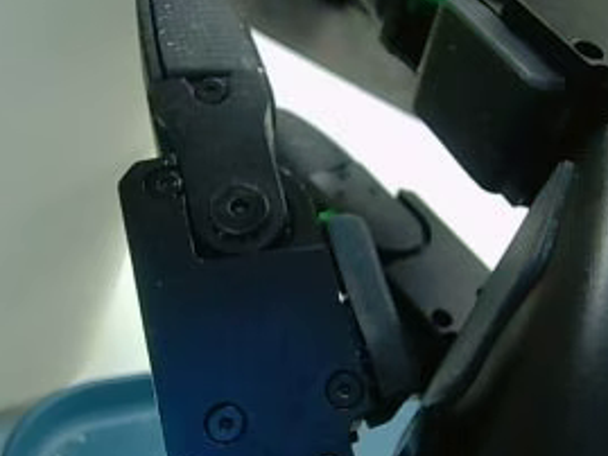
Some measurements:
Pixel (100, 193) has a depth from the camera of 19.3 centimeters.
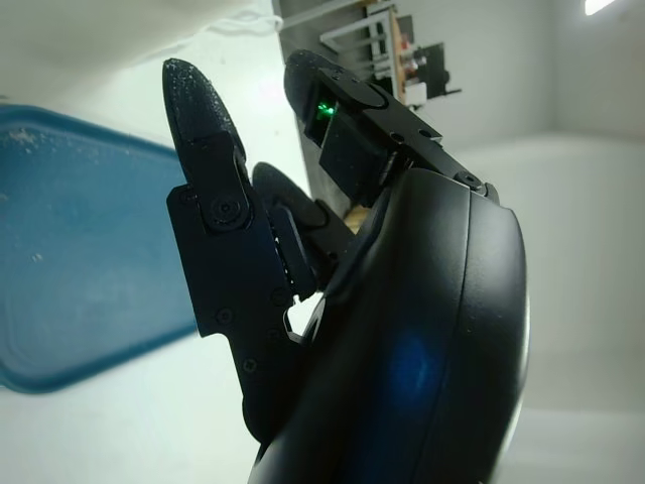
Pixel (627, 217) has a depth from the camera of 288.6 centimeters.
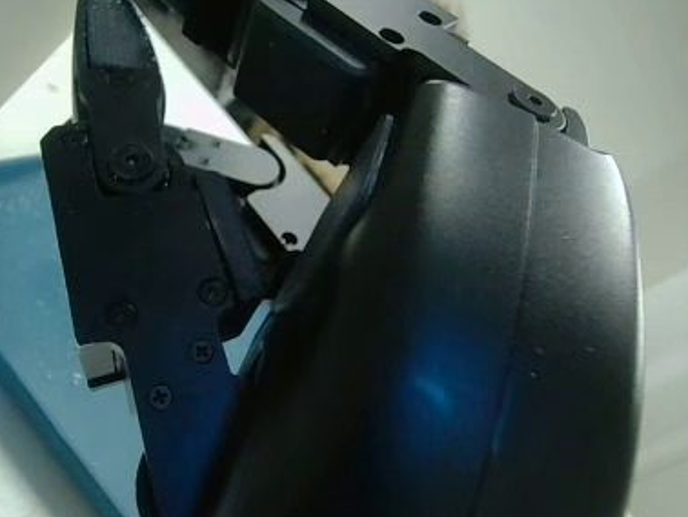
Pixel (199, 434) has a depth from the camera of 7.4 centimeters.
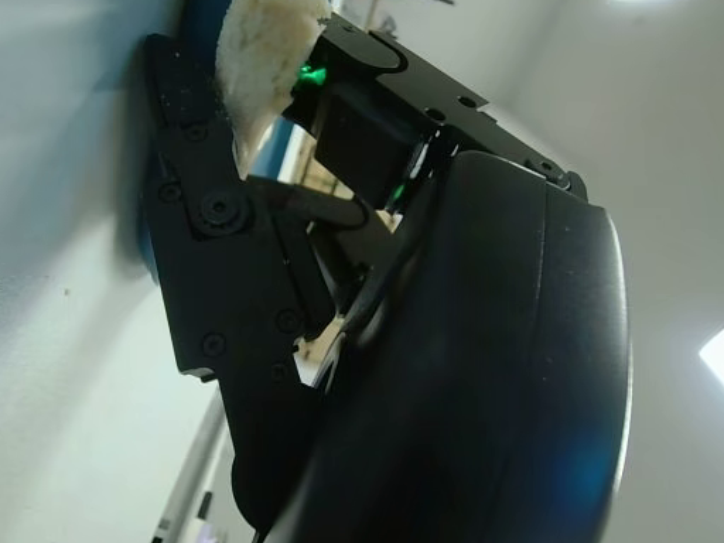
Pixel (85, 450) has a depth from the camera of 16.1 centimeters.
